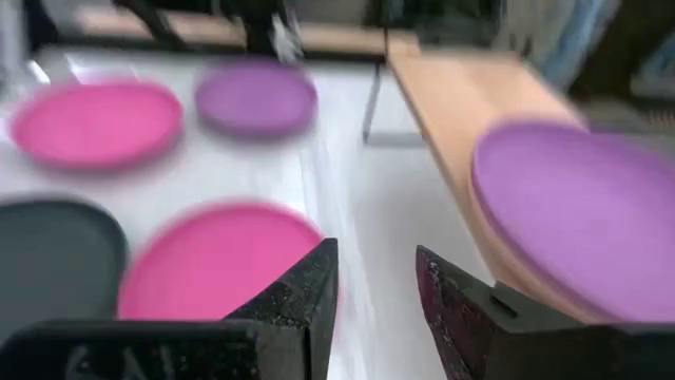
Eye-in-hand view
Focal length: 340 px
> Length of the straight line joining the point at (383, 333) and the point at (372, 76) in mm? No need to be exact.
494 millimeters
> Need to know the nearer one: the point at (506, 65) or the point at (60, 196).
The point at (60, 196)
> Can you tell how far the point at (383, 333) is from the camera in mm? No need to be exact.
333 millimeters
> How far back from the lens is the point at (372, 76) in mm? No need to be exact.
668 millimeters
